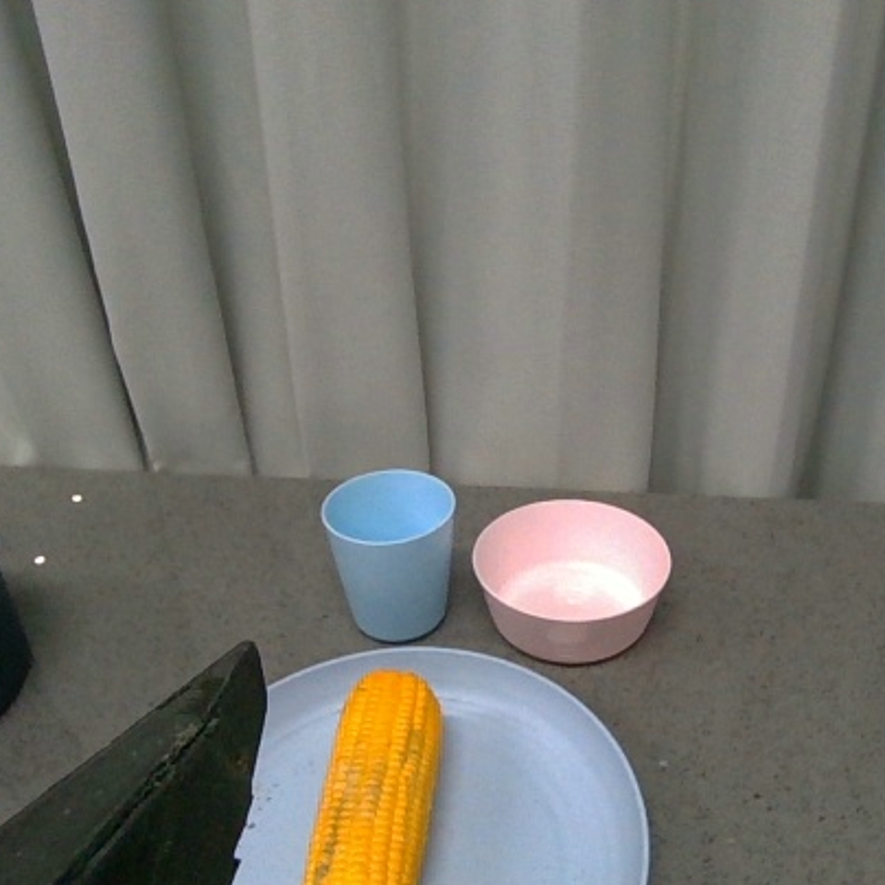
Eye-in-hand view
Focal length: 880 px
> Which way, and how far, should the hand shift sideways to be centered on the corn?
0.078 m left.
